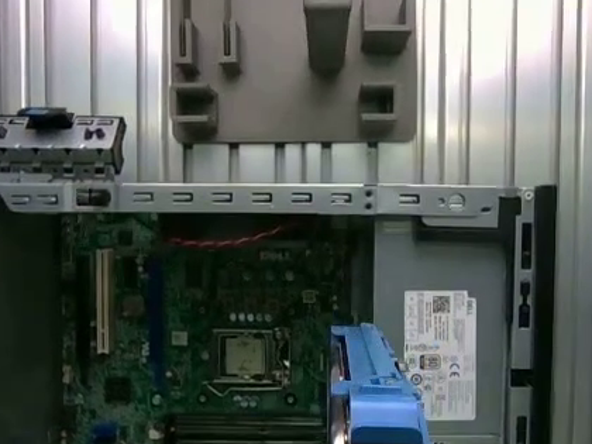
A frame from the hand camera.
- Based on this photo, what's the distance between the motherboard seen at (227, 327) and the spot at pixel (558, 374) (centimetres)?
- 29.0 cm
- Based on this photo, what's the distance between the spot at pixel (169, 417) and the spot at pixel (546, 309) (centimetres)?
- 31.7 cm
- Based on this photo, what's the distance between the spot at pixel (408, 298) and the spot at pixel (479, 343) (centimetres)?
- 5.0 cm
